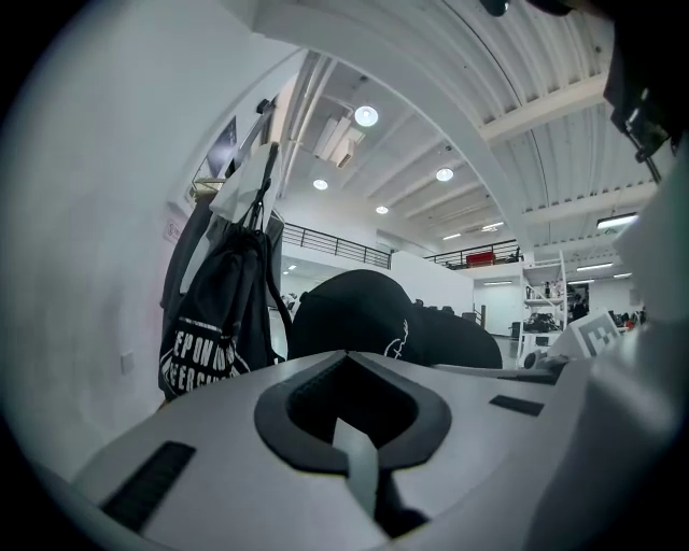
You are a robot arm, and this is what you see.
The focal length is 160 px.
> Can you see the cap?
yes
